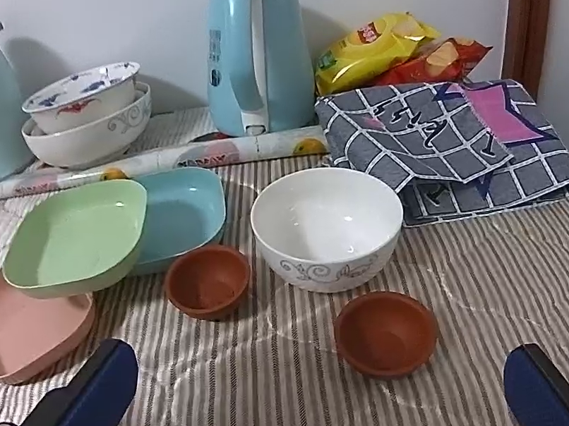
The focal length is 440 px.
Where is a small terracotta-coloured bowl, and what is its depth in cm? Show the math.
Pixel: (383, 333)
Edge pixels: (334, 334), (436, 334)
Apparent span = 436 - 334 = 102 px
True span ~ 7.3 cm
Depth = focal length * true span / apparent span = 440 * 7.3 / 102 = 31.5 cm
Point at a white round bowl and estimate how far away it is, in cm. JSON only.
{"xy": [66, 111], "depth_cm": 45.8}
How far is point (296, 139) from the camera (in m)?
0.508
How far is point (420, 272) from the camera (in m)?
0.375
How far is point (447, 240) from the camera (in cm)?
40.3
